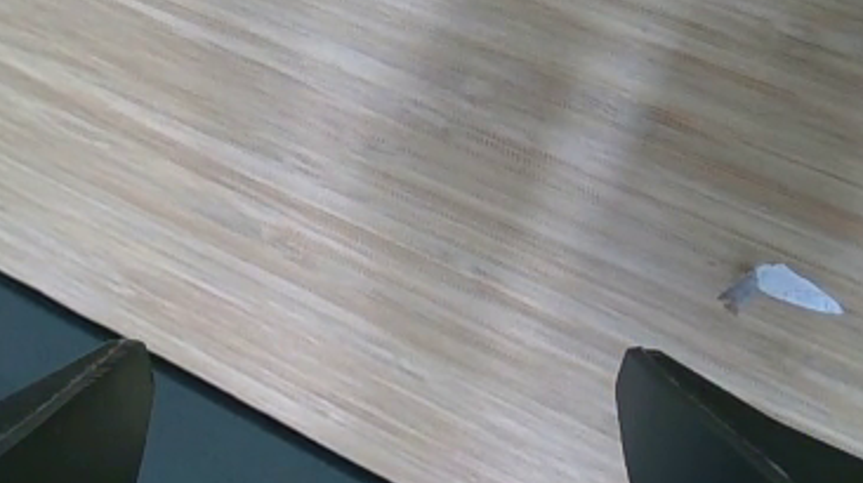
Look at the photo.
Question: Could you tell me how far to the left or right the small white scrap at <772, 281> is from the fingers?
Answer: 2.9in to the right

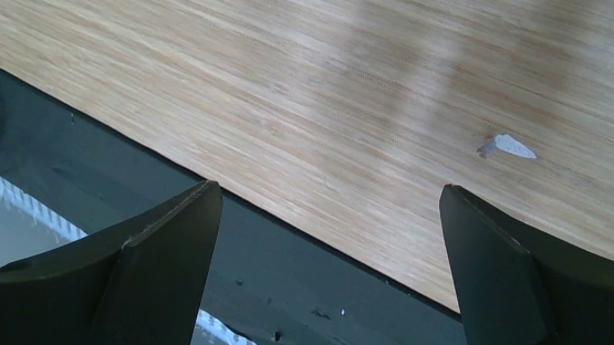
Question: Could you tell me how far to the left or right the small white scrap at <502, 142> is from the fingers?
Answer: 2.7in to the right

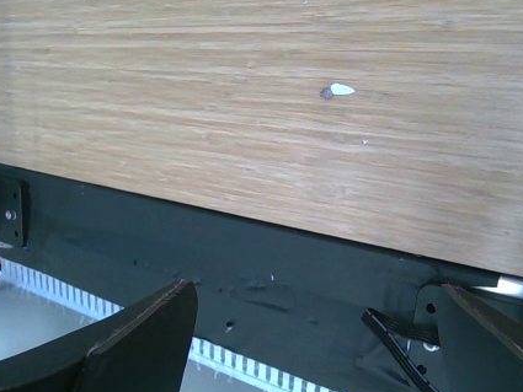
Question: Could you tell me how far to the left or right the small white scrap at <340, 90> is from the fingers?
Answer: 0.5in to the right

